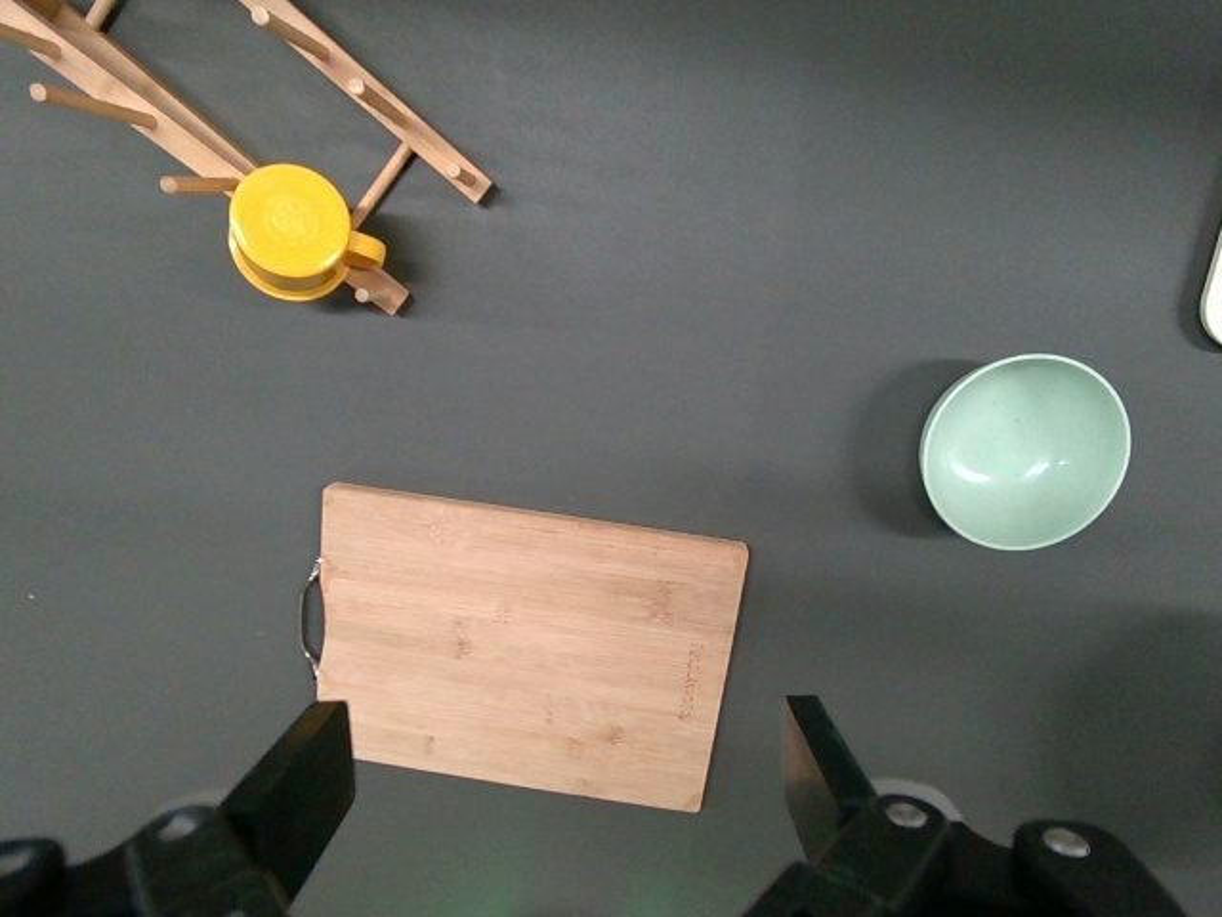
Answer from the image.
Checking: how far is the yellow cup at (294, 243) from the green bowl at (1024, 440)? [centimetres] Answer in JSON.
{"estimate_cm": 51.1}

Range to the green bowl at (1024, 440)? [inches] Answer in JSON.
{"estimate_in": 21.0}

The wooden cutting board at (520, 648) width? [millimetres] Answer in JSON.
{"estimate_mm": 324}

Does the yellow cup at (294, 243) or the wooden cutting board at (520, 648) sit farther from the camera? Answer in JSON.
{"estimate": "wooden cutting board"}

